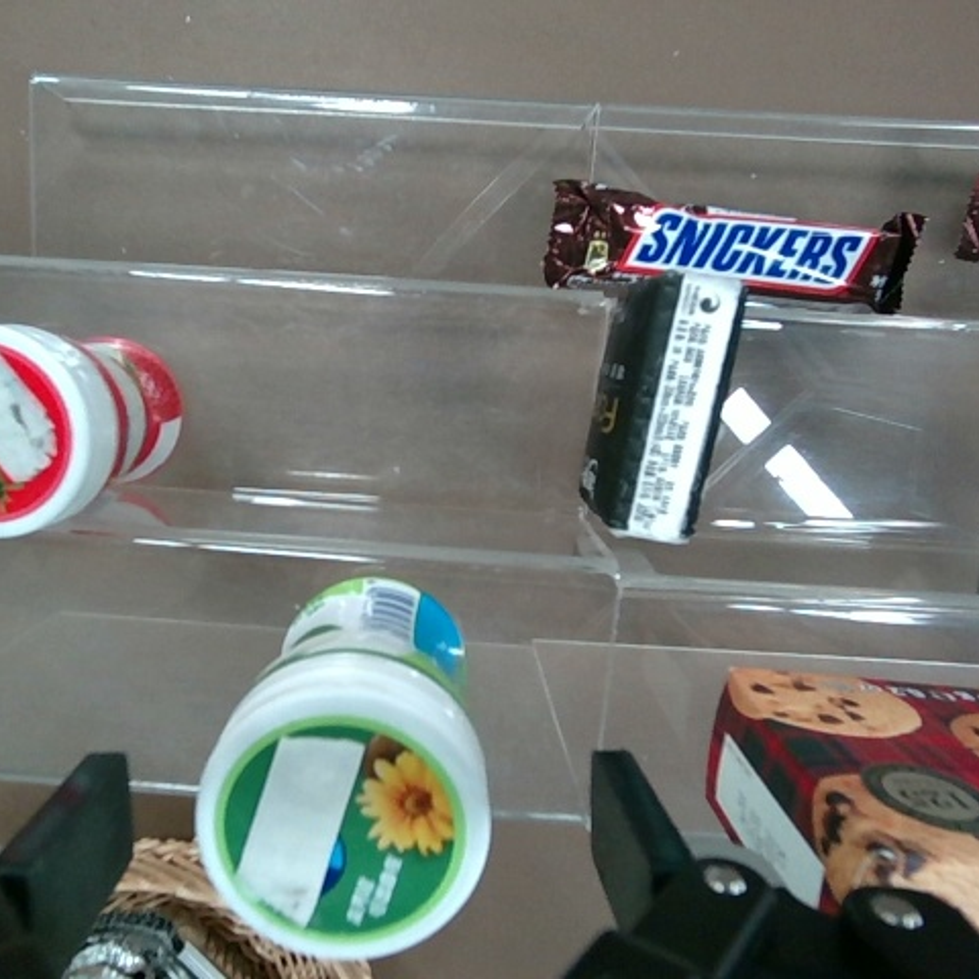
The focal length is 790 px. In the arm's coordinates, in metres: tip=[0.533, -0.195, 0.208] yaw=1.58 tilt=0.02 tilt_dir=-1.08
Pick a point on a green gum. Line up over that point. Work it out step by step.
Green gum: pixel (345, 820)
Going straight down, the gripper lands at: (363, 760)
Offset right in the picture ~ -0.002 m
Offset up in the picture ~ -0.004 m
Picture right, in the arm's axes = (cos(yaw), sin(yaw)) = (cos(1.58), sin(1.58)) = (-0.009, 1.000)
Picture up, in the arm's axes = (-sin(yaw), cos(yaw)) = (-1.000, -0.009)
Move = offset right * picture right + offset up * picture up = -0.002 * (-0.009, 1.000) + (-0.004) * (-1.000, -0.009) = (0.004, -0.002) m
Goal = tip + move = (0.533, -0.195) + (0.004, -0.002) = (0.537, -0.197) m
Distance to move = sqrt(0.004**2 + (-0.002)**2) = 0.004 m
Lined up already (within 0.02 m)? 0.004 < 0.02, so yes
